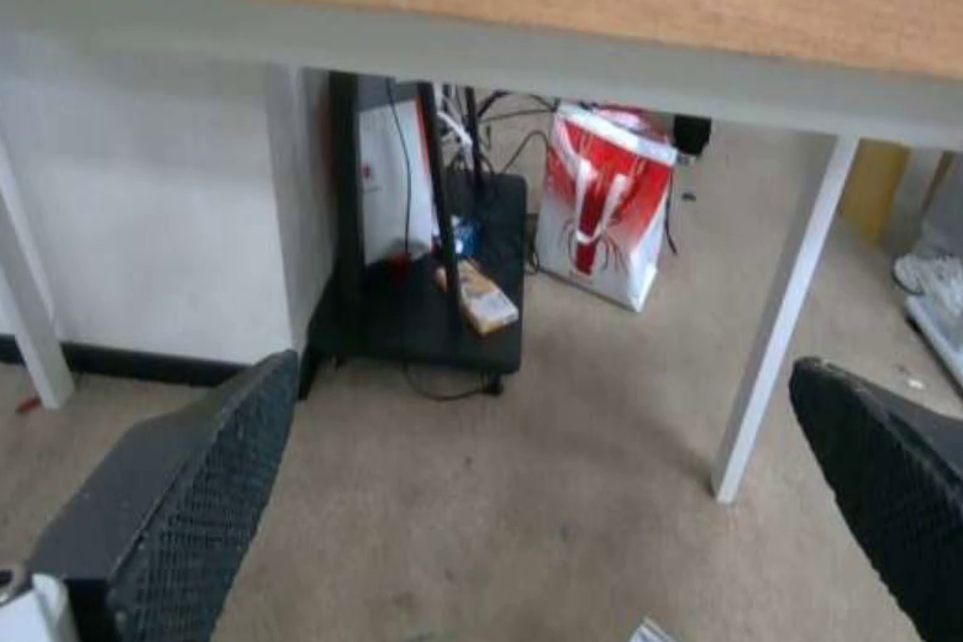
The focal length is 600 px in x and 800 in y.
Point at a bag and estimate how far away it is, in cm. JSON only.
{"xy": [610, 167], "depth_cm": 131.2}
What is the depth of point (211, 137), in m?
0.910
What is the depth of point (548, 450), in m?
1.099
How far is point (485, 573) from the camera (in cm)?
91.3
